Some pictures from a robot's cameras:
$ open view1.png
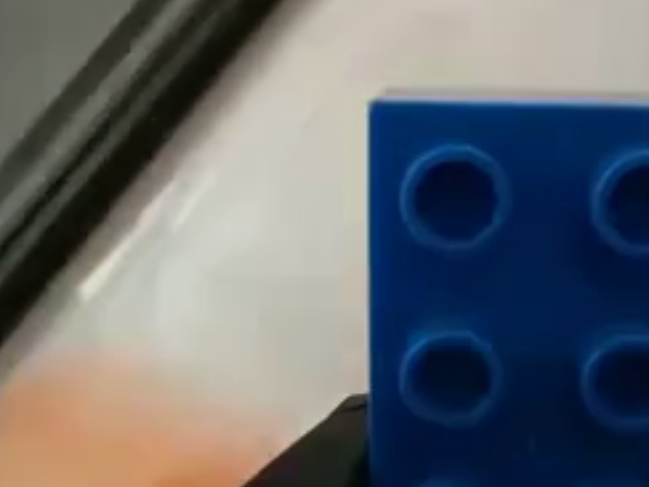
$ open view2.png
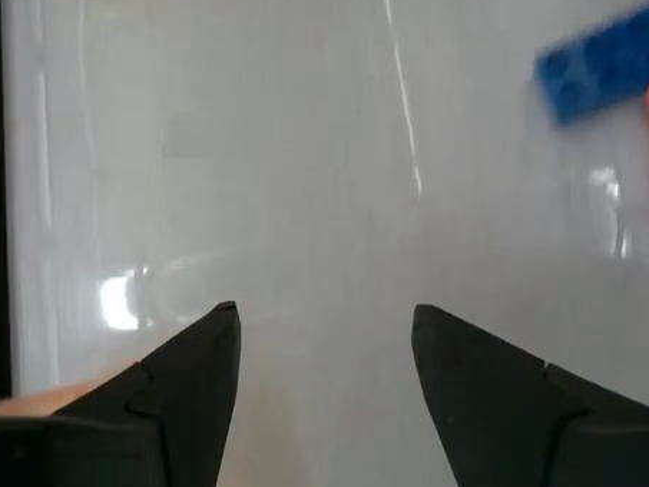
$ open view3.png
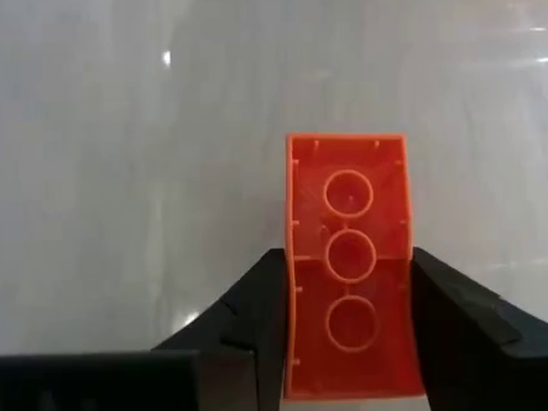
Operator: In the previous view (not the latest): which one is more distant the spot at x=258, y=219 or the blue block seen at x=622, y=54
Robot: The spot at x=258, y=219
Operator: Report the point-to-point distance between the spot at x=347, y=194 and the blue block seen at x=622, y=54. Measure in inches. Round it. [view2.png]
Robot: Around 6 inches
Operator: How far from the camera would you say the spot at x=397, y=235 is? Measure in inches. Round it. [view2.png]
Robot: Around 11 inches
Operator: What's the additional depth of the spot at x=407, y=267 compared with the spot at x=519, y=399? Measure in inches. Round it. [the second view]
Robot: Around 8 inches
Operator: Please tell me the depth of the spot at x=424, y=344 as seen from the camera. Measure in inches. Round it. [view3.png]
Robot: Around 3 inches
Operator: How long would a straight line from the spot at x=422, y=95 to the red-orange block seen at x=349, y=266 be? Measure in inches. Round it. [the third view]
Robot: Around 3 inches
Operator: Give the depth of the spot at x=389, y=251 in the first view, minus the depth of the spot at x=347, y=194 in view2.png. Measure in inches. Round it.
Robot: -8 inches
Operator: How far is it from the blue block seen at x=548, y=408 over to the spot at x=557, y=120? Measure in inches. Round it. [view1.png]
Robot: Around 1 inch
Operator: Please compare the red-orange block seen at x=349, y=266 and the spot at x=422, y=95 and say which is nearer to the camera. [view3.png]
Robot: The red-orange block seen at x=349, y=266
